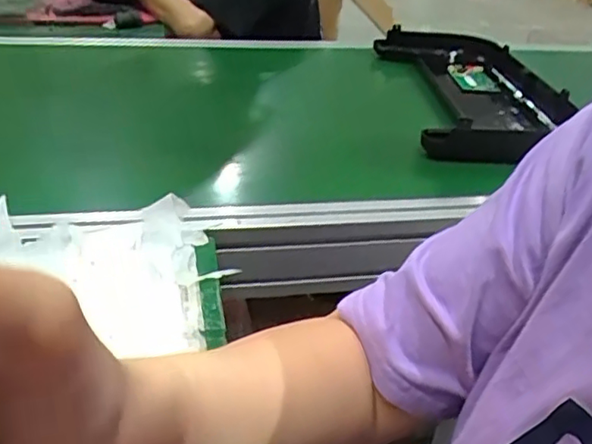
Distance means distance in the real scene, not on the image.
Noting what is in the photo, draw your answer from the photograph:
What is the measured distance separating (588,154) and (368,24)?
91.61 inches

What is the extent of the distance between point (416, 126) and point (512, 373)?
2.796 feet

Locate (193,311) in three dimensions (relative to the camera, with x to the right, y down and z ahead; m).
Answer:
(-0.073, 0.064, 0.430)

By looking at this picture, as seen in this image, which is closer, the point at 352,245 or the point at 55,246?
the point at 55,246

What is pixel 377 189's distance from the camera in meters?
1.039

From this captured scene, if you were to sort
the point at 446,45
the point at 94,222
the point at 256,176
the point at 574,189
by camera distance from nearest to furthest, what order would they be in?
the point at 574,189 < the point at 94,222 < the point at 256,176 < the point at 446,45

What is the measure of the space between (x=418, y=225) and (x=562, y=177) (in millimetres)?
320

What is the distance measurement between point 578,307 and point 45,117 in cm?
62.4

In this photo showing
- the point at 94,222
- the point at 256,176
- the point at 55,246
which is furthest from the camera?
the point at 256,176

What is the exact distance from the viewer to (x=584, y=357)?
8.76 inches

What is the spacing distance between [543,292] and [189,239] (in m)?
0.320

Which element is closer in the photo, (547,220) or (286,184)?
(547,220)

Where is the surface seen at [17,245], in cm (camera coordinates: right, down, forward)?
(-22.2, 1.9, 48.1)

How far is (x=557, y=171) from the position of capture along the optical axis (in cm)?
25.8

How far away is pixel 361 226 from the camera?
0.561m

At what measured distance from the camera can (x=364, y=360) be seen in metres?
0.318

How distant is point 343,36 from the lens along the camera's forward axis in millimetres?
2167

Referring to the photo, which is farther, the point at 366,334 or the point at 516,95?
the point at 516,95

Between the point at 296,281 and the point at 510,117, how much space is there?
47.0 cm

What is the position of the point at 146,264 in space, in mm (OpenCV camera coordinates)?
(-116, 33, 467)

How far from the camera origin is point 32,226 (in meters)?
0.515

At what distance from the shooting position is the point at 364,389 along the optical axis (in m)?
0.320

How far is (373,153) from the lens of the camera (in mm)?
1026
